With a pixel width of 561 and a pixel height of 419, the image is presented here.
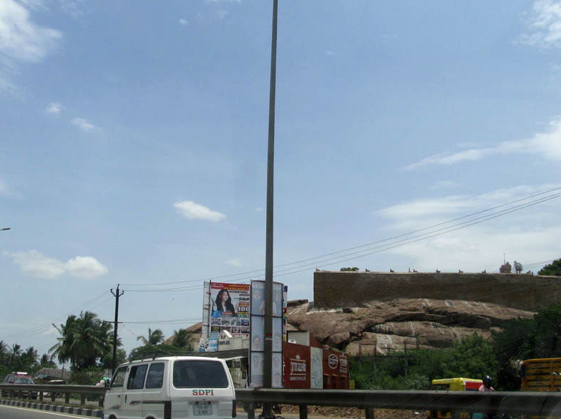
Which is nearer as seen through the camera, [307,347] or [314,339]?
[307,347]

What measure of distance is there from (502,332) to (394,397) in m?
25.0

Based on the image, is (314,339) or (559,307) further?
(314,339)

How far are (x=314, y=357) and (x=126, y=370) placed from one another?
19479 mm

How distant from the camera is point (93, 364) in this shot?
76595mm

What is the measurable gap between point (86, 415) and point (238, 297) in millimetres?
34285

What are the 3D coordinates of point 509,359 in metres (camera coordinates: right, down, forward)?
(11.59, 7.58, 29.50)

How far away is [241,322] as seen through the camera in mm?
55945

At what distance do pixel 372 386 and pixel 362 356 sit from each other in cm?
1343

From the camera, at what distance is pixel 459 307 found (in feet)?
200

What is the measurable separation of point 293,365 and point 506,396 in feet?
66.8

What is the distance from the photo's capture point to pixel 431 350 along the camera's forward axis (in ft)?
139

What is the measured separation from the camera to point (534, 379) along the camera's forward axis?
13992 mm

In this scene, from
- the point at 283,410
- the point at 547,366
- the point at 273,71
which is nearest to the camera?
the point at 547,366

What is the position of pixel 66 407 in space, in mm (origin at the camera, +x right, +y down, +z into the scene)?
(-9035, 8355, 25079)

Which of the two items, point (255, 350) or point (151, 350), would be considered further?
point (151, 350)

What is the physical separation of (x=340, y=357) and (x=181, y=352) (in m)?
31.8

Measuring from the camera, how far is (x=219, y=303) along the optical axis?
2177 inches

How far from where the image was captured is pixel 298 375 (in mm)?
28583

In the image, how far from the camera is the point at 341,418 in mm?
21532

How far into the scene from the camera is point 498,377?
27340mm

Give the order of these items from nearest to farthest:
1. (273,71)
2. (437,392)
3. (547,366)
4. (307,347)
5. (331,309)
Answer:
(437,392) < (547,366) < (273,71) < (307,347) < (331,309)

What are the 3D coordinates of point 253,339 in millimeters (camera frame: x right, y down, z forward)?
(-1263, 6136, 27947)
